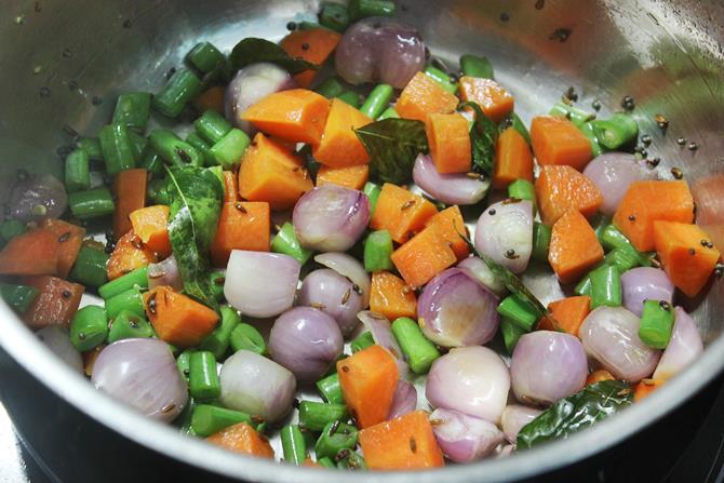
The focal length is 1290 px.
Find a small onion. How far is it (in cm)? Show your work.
Pixel: (142, 377)
Edge pixels: (101, 351), (185, 403)
Span in pixels = √((185 − 101)² + (403 − 351)²) = 99 px
Real span ≈ 2.6 cm
Depth = focal length × real span / span in pixels = 1290 × 2.6 / 99 = 33.9 cm
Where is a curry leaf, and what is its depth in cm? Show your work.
Pixel: (193, 226)
Edge pixels: (191, 166), (199, 300)
Span in pixels = √((199 − 191)² + (300 − 166)²) = 134 px
Real span ≈ 3.8 cm
Depth = focal length × real span / span in pixels = 1290 × 3.8 / 134 = 36.6 cm
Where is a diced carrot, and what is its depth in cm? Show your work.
Pixel: (291, 115)
Edge pixels: (242, 113), (326, 116)
Span in pixels = √((326 − 242)² + (116 − 113)²) = 84 px
Real span ≈ 2.6 cm
Depth = focal length × real span / span in pixels = 1290 × 2.6 / 84 = 39.9 cm
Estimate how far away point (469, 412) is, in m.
0.348
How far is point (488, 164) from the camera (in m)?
0.391
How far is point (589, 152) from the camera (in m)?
0.402
